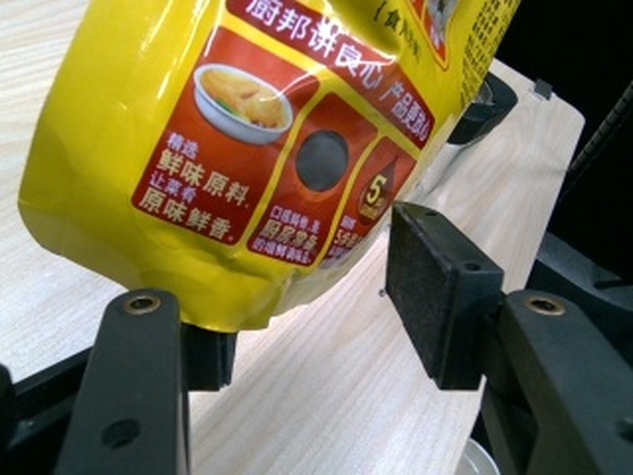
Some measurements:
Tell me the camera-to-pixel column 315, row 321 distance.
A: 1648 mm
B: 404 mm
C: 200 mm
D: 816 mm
C

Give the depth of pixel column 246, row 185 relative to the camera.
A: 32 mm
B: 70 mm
B

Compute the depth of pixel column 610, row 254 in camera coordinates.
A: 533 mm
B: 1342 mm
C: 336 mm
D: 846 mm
B

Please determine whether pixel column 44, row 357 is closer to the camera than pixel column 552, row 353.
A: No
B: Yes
A

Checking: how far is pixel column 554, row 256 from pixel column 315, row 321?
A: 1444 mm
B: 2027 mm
A

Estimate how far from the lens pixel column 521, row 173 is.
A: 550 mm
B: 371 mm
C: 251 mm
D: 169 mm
B

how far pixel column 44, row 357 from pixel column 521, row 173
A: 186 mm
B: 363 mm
B

